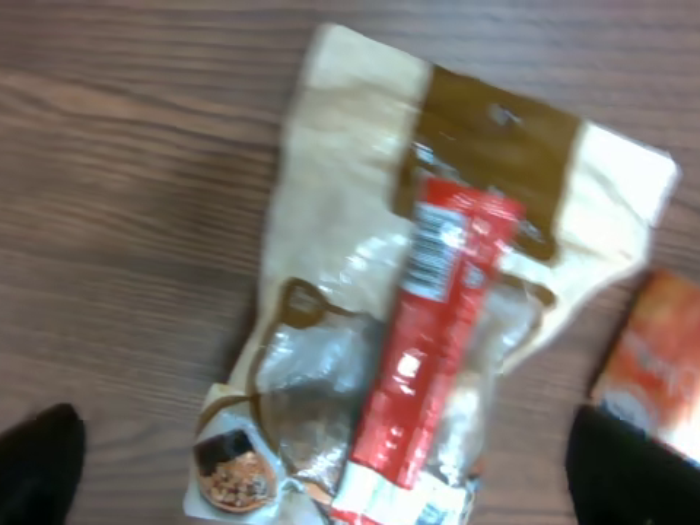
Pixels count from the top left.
Please report the distance between the lens and the red stick packet seen at column 435, row 350. Measure in m. Use a full sentence. Answer: The depth of the red stick packet seen at column 435, row 350 is 0.182 metres.
What is the direct line distance between the spot at pixel column 425, row 37 and the red stick packet seen at column 435, row 350 in m? Use a full sentence. Answer: The vector from the spot at pixel column 425, row 37 to the red stick packet seen at column 435, row 350 has a length of 0.122 metres.
please estimate depth for the crinkled tan pouch seen at column 346, row 190
Measure in m. Use a full sentence. Answer: The camera is separated from the crinkled tan pouch seen at column 346, row 190 by 0.177 metres.
If I'm looking through this camera, how far away is the orange sachet seen at column 694, row 363 in m? Use a full sentence. Answer: The camera depth at the orange sachet seen at column 694, row 363 is 0.191 metres.
depth from camera for the spot at pixel column 245, row 28
Measure in m. Use a full sentence. Answer: The spot at pixel column 245, row 28 lies at roughly 0.184 metres from the camera.
